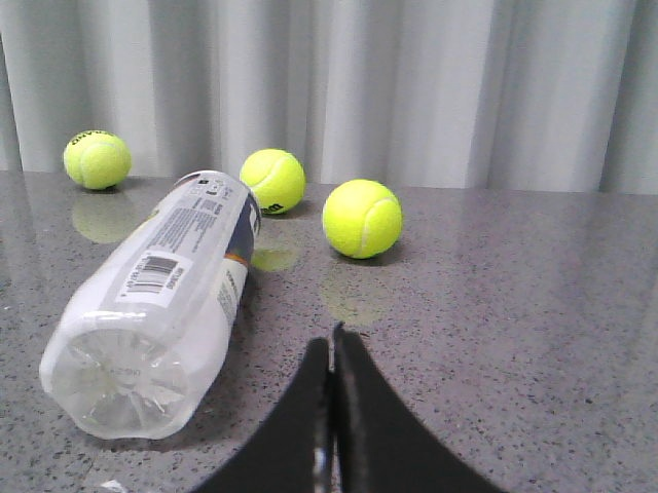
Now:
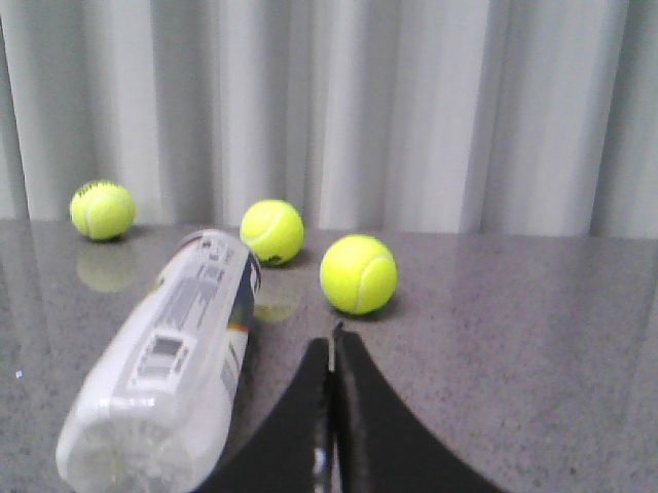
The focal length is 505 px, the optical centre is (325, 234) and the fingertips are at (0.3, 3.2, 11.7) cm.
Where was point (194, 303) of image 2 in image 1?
[190, 230]
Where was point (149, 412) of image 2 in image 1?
[139, 323]
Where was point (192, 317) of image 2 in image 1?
[187, 242]
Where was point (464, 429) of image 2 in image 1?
[473, 362]
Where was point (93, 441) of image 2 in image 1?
[79, 353]
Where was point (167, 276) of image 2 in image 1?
[161, 208]
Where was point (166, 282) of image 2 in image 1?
[160, 212]
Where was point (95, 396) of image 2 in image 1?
[81, 309]
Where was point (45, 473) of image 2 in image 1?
[32, 396]
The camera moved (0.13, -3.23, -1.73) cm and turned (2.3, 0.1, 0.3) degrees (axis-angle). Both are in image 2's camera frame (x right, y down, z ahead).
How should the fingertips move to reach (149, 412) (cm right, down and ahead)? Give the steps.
Match in image 1: (139, 323)
Lens distortion: small
Without the rotation = (139, 323) rotated by (-2.3, -0.1, -0.3) degrees = (137, 345)
Shift in y = 345 - 412 = -67 px
Pixels from centre = 345 - 234 = 111 px
Depth = (focal length * move down - pixels from centre * move ahead) / shift = (505 * (-3.23) - 111 * (-1.73)) / (-67) = (-1631.15 - (-192.03)) / (-67) = -1439.12 / (-67) = 21.5 cm
Right of the camera = (x - centre x) * depth / focal length = (149 - 325) * 21.5 / 505 = -7.5 cm
Down from the camera = (y - centre y) * depth / focal length = (412 - 234) * 21.5 / 505 = 7.6 cm
Offset = (right, down, depth) - fingertips = (-7.5, 7.6, 21.5) - (0.3, 3.2, 11.7) = (-7.8, 4.4, 9.8) cm
Between the fingers? no
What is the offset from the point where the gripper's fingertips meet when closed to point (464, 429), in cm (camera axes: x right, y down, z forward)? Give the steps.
Match in image 1: (473, 362)
Lens distortion: small
Without the rotation = (473, 362) rotated by (-2.3, -0.1, -0.3) degrees = (474, 383)
Shift in y = 383 - 429 = -46 px
Pixels from centre = 383 - 234 = 149 px
Depth = (focal length * move down - pixels from centre * move ahead) / shift = (505 * (-3.23) - 149 * (-1.73)) / (-46) = (-1631.15 - (-257.77)) / (-46) = -1373.38 / (-46) = 29.9 cm
Right of the camera = (x - centre x) * depth / focal length = (464 - 325) * 29.9 / 505 = 8.2 cm
Down from the camera = (y - centre y) * depth / focal length = (429 - 234) * 29.9 / 505 = 11.5 cm
Offset = (right, down, depth) - fingertips = (8.2, 11.5, 29.9) - (0.3, 3.2, 11.7) = (7.9, 8.3, 18.2) cm
Between the fingers? no
